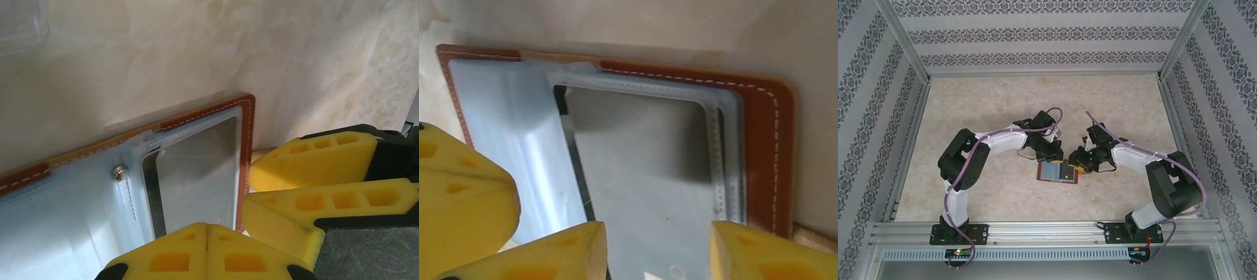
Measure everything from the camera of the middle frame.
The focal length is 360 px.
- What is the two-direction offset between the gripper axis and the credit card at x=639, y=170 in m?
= left 0.006, up 0.005
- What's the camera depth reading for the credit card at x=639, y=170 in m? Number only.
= 0.111
